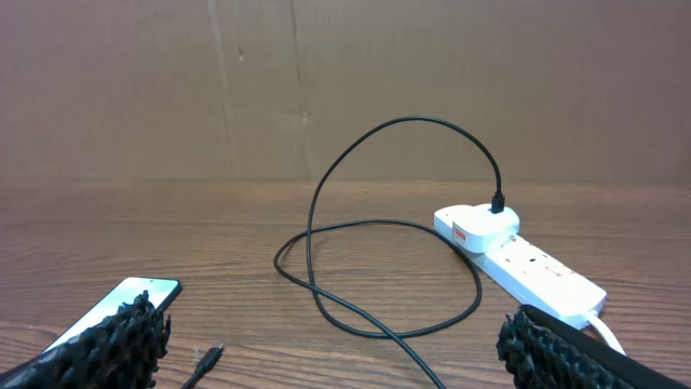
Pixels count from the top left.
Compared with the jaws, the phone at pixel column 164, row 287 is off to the left.
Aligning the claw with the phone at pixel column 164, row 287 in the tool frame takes 19.7 cm to the left and 18.3 cm down.
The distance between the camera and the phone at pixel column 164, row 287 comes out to 38.3 cm.
